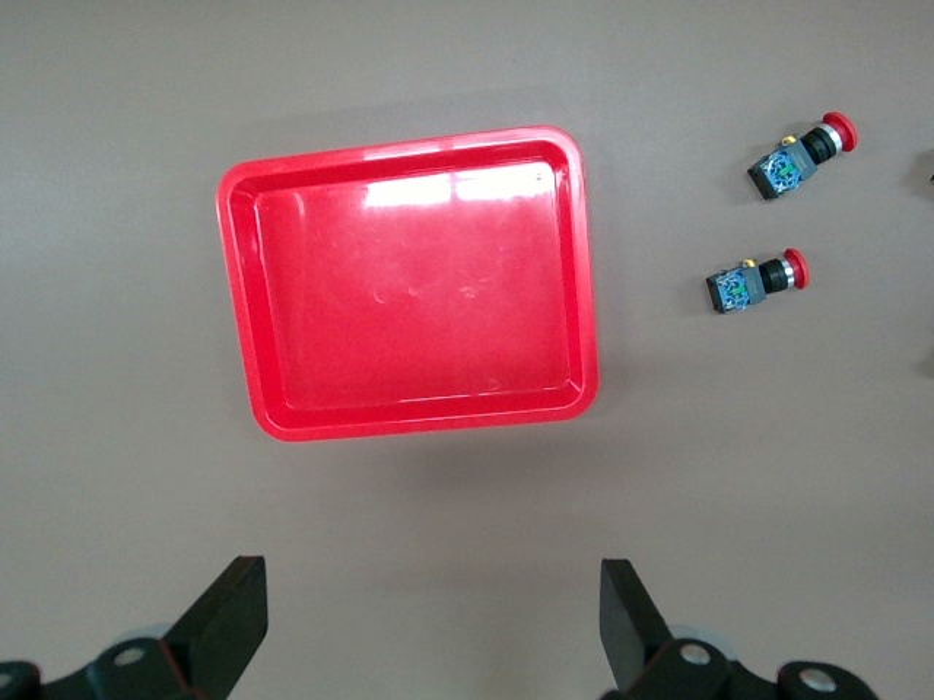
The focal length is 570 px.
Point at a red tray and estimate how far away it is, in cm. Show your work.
Pixel: (409, 277)
Endpoints: (233, 305), (590, 269)
Span in the image = √((590 - 233)² + (305 - 269)²) = 359 px
True span ≈ 33.4 cm
Distance from the camera = focal length · true span / span in the image = 570 · 33.4 / 359 = 53.0 cm
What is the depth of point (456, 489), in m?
0.581
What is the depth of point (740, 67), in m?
0.494
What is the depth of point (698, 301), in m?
0.532
